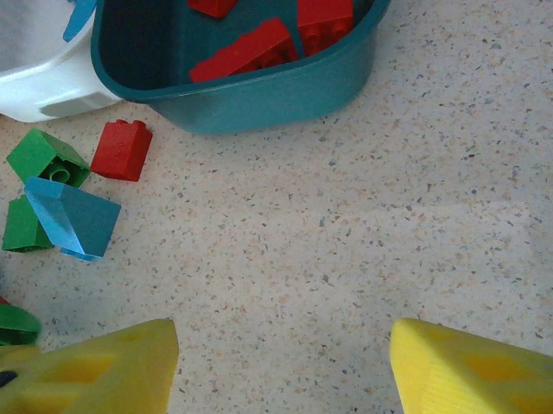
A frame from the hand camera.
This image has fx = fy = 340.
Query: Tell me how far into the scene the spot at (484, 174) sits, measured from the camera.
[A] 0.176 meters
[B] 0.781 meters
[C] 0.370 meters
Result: A
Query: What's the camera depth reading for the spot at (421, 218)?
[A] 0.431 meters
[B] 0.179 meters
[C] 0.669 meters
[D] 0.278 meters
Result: B
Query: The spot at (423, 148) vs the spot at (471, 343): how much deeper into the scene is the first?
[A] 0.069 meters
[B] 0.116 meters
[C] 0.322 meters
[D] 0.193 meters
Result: B
